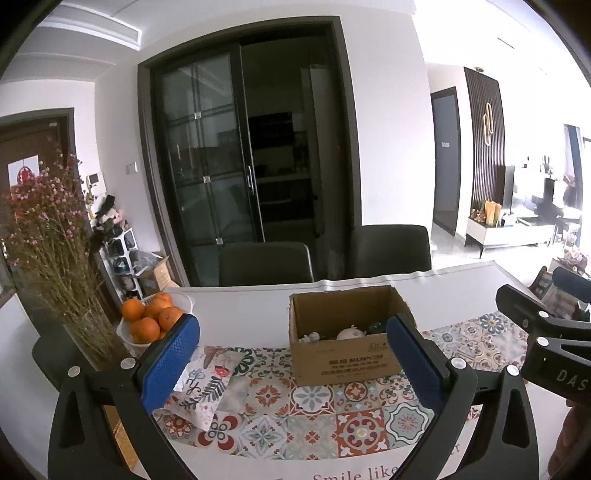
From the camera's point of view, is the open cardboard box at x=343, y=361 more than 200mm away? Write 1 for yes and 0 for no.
1
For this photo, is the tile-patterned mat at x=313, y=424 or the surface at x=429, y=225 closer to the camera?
The tile-patterned mat at x=313, y=424.
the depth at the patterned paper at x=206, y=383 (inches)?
15.1in.
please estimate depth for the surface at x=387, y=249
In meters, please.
0.923m.
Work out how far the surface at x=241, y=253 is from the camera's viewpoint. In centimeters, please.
86.3cm.
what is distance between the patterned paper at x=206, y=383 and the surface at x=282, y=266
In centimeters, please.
52.4cm.
